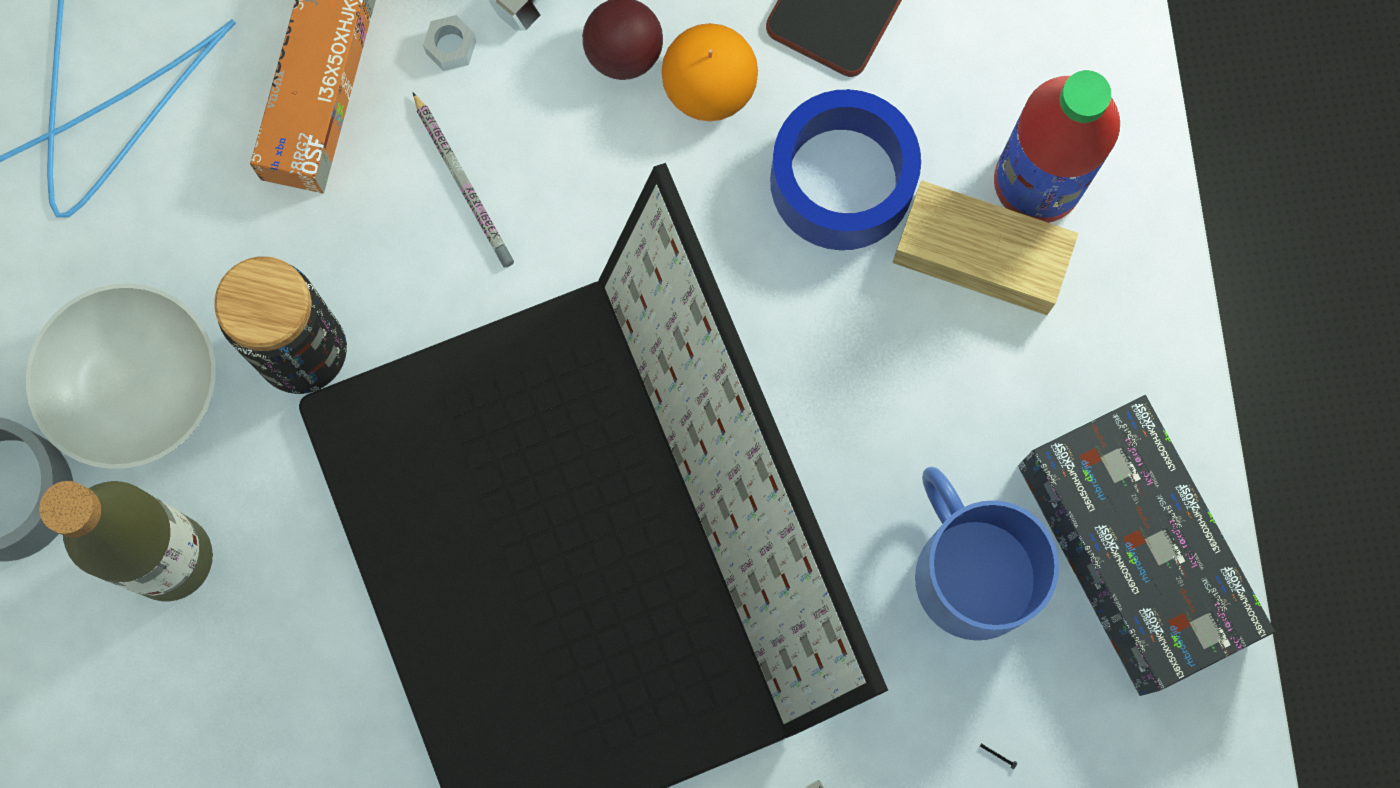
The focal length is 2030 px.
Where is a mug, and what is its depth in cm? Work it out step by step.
Location: (983, 564)
Endpoints: (982, 639), (992, 500)
Size in the image = √((992 - 982)² + (639 - 500)²) = 139 px
Physical size ≈ 9.1 cm
Depth = focal length × physical size / size in the image = 2030 × 9.1 / 139 = 132.9 cm
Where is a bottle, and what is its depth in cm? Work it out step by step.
Location: (1057, 146)
Endpoints: (1016, 122), (1101, 165)
Size in the image = √((1101 - 1016)² + (165 - 122)²) = 95 px
Physical size ≈ 6.1 cm
Depth = focal length × physical size / size in the image = 2030 × 6.1 / 95 = 130.3 cm
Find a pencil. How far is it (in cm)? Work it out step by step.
Location: (463, 183)
Endpoints: (412, 92), (509, 266)
Size in the image = √((509 - 412)² + (266 - 92)²) = 199 px
Physical size ≈ 14.5 cm
Depth = focal length × physical size / size in the image = 2030 × 14.5 / 199 = 147.9 cm
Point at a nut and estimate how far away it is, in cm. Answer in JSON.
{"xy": [446, 29], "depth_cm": 144.1}
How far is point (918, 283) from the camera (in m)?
1.415
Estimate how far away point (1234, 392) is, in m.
2.078
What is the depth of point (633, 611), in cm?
135.5
